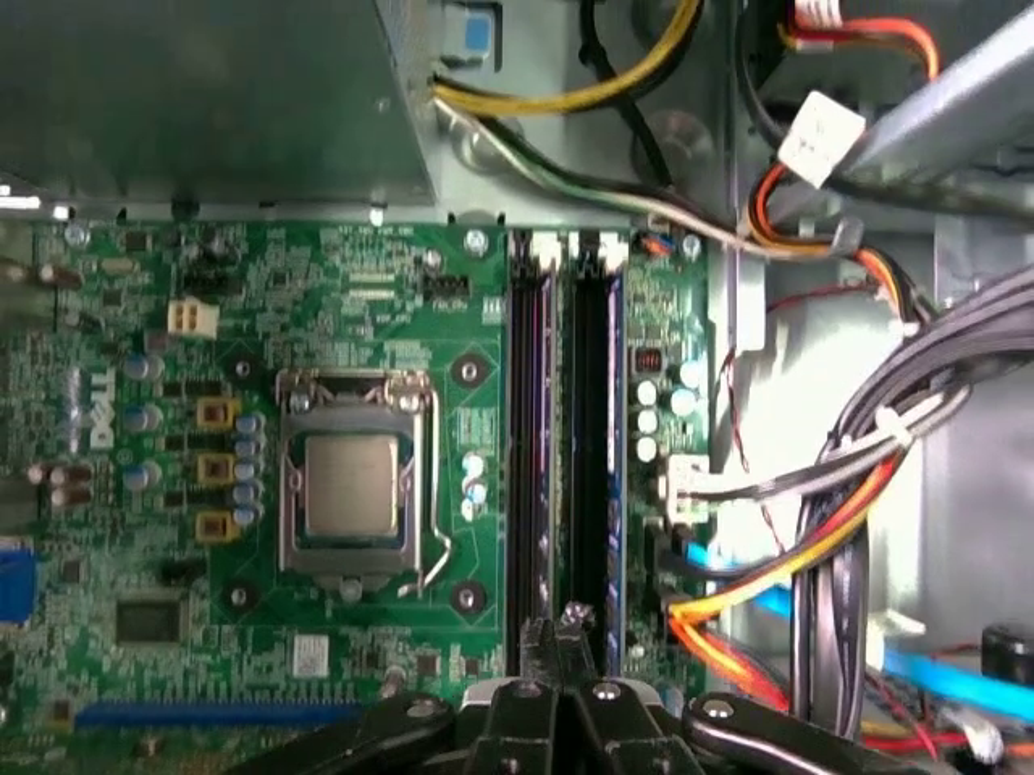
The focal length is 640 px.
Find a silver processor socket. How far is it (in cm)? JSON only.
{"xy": [348, 486], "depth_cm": 20.6}
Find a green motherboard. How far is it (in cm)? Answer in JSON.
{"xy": [406, 291], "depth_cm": 21.4}
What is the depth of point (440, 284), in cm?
21.0
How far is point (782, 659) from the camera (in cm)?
23.0
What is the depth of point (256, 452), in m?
0.205
